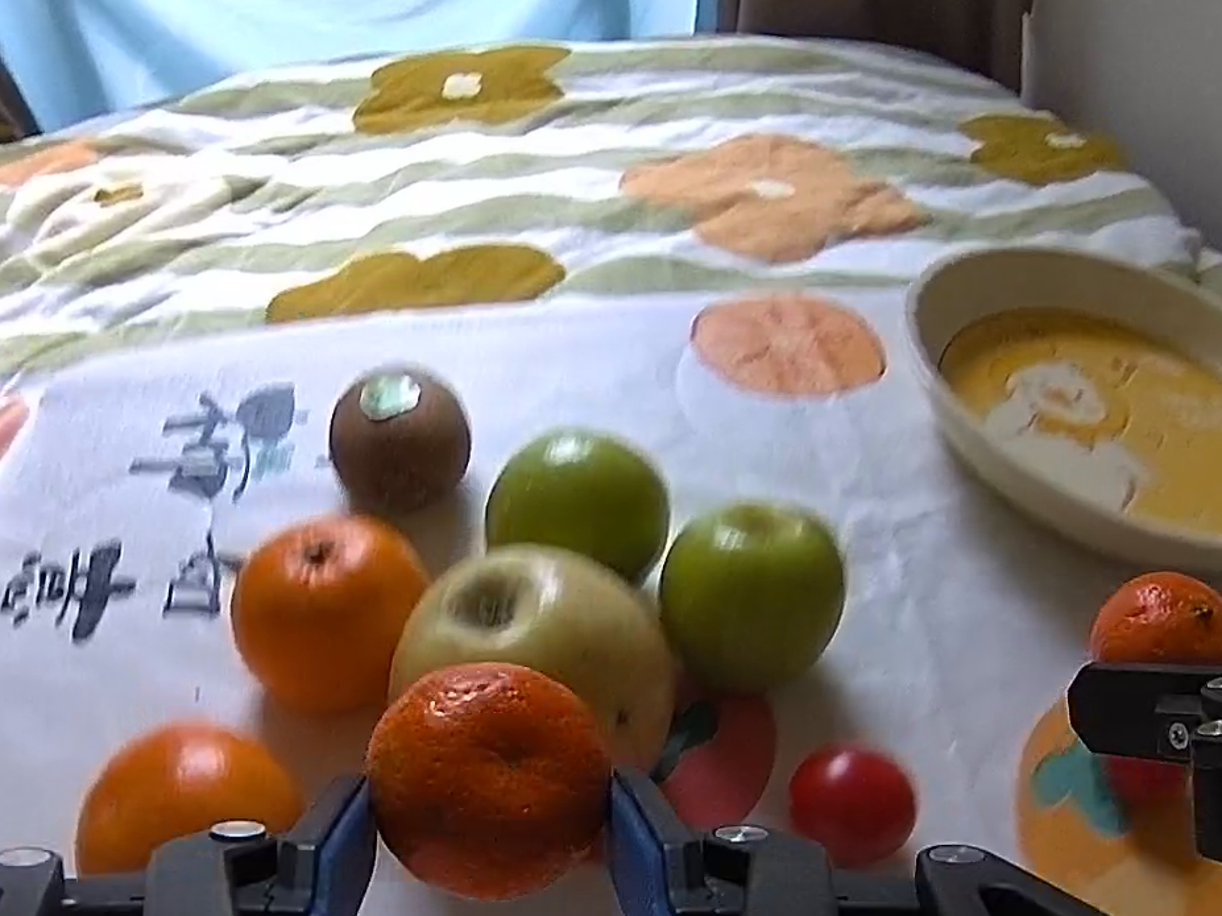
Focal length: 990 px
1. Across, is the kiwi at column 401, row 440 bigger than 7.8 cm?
No
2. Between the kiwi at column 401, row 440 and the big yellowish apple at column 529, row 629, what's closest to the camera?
Pretty sure it's the big yellowish apple.
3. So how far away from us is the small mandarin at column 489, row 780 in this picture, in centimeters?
The small mandarin at column 489, row 780 sits about 13.6 cm away.
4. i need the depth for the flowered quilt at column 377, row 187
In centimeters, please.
96.8 cm from the camera.
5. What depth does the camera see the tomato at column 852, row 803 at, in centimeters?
About 22.2 cm from the camera.
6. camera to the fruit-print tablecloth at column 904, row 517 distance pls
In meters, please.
0.316 m or so.
